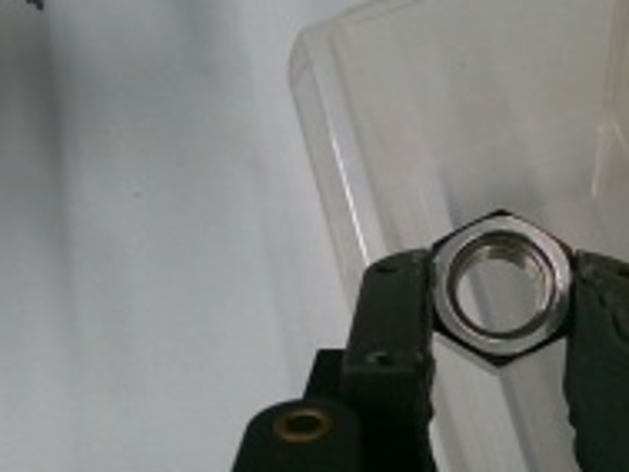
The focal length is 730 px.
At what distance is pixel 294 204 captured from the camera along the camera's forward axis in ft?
0.849

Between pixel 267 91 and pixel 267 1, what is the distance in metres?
0.040

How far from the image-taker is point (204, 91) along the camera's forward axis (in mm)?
283

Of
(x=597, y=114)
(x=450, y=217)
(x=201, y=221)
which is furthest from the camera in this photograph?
(x=201, y=221)

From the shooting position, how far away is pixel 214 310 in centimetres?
25.3

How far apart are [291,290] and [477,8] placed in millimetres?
121

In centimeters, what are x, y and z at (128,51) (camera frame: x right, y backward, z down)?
(-7.1, -29.7, -7.2)

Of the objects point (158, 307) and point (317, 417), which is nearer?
point (317, 417)

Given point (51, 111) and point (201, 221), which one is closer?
point (201, 221)

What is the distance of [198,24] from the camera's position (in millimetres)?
294

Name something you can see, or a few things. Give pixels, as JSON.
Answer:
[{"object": "clear drawer", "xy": [507, 171]}, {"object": "steel nut", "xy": [497, 287]}]

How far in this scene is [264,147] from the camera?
0.882 ft

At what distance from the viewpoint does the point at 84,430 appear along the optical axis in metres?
0.250

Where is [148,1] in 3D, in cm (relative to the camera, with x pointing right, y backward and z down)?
(-6.4, -30.3, -9.3)

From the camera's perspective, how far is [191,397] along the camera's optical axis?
9.62 inches

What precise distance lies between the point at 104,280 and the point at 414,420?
20.9 centimetres

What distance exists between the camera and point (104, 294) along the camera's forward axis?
0.868ft

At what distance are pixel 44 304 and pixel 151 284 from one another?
1.52 inches
